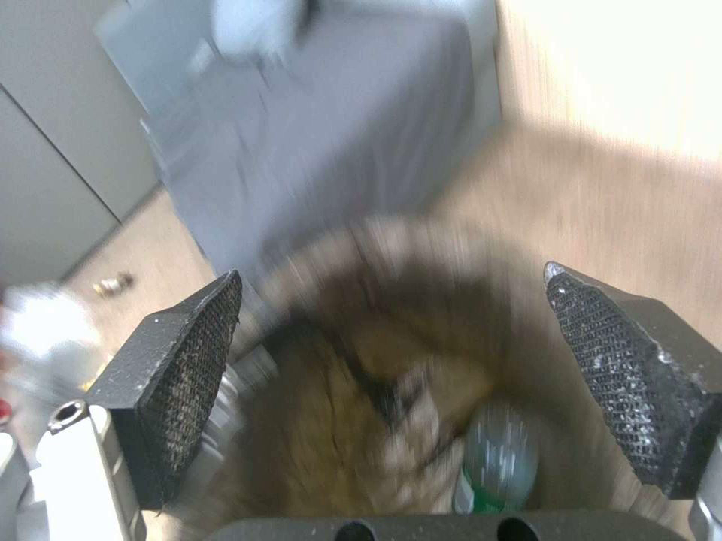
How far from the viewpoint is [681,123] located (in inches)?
26.97

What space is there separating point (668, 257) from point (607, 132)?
0.872 ft

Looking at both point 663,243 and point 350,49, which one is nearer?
point 663,243

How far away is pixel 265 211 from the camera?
71.5 cm

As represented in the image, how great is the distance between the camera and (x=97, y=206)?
1.731 m

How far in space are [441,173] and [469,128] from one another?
11.6cm

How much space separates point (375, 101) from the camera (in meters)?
0.754

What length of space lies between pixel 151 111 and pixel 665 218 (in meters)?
1.843

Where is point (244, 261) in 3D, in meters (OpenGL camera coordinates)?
(-0.220, 0.015, -0.677)

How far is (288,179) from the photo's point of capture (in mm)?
735

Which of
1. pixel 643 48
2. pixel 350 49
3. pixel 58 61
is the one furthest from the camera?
pixel 58 61

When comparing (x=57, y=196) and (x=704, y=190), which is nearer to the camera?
(x=704, y=190)

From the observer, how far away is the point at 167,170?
107.1 cm

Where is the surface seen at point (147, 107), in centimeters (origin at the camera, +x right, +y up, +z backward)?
(-95.9, 54.7, -161.2)

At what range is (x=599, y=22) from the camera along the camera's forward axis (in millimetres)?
700

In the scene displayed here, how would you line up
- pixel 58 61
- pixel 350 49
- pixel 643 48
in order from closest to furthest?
1. pixel 643 48
2. pixel 350 49
3. pixel 58 61

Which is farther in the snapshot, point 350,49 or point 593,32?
point 350,49

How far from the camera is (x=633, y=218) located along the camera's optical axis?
721 mm

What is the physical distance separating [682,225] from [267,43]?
3.382 ft

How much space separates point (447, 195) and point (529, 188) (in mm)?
204

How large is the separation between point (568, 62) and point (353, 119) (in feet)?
1.578

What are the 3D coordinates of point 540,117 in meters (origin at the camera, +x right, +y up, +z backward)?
(0.451, 0.296, -0.933)

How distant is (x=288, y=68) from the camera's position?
1.059m
